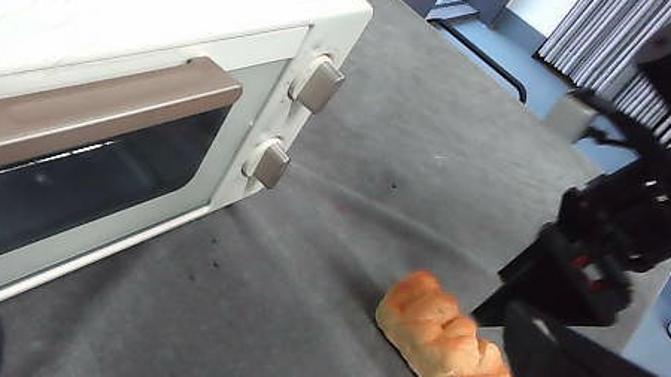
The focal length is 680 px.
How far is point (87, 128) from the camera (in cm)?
25.8
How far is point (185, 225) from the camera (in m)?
0.511
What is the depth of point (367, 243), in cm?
58.9
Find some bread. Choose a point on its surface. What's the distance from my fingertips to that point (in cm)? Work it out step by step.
Where the fingertips would meet: at (261, 325), depth ≈ 12.3 cm
Bread: at (443, 341), depth ≈ 47.8 cm
Forward = object depth - fingertip depth = 47.8 - 12.3 = 35.5 cm
Right of the fingertips ≈ 13.1 cm
Down from the fingertips ≈ 9.6 cm
Distance = √(forward² + right² + down²) = √(35.5² + 13.1² + 9.6²) = 39.0 cm
